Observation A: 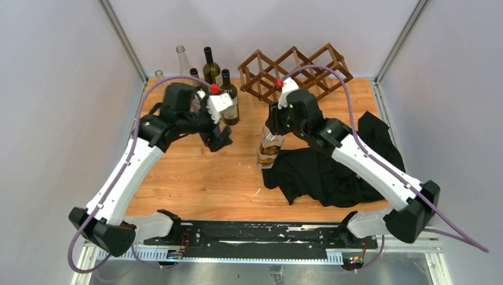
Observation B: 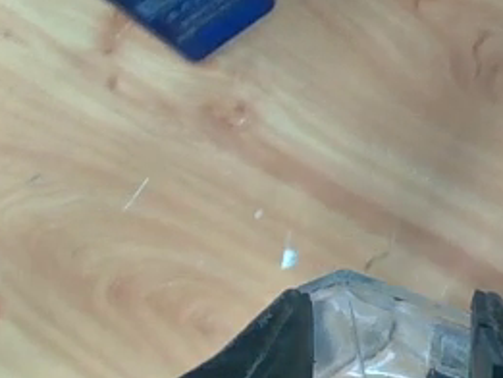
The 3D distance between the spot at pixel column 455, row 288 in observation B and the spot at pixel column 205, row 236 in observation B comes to 13.5 centimeters.
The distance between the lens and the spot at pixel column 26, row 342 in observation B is 47.5 centimeters.
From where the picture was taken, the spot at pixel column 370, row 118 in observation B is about 42.7 centimeters away.
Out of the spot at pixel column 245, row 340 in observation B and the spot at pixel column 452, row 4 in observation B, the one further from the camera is the spot at pixel column 452, row 4 in observation B.
